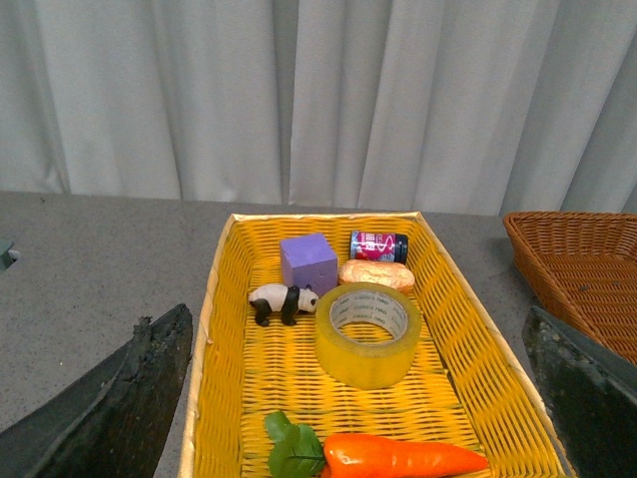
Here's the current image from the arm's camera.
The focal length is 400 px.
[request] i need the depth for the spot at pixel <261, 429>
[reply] About 13.9 in.
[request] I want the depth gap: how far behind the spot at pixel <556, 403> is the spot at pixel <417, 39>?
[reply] About 19.0 in.
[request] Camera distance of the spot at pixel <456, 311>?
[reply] About 17.6 in.
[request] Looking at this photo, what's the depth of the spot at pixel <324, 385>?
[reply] About 15.9 in.
